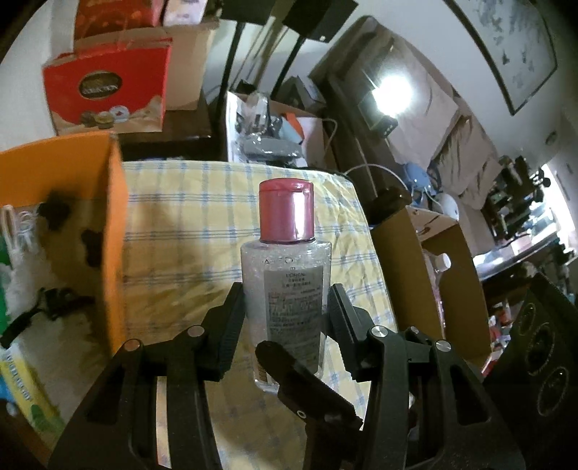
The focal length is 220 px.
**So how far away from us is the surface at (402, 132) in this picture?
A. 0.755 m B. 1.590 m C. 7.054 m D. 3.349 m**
A.

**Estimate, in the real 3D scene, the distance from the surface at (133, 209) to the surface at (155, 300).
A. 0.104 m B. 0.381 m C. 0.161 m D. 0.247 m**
A.

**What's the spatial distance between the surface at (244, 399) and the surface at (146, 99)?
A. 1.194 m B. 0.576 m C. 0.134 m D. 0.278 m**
B.

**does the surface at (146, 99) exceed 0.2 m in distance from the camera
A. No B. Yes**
B.

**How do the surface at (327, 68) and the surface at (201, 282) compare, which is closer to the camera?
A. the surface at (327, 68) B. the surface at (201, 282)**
B.

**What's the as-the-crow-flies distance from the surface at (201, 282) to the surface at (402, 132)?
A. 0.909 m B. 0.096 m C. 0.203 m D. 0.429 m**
A.

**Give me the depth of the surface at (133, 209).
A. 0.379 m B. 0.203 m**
B.

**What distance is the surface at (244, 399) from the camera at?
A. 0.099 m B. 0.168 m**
B.

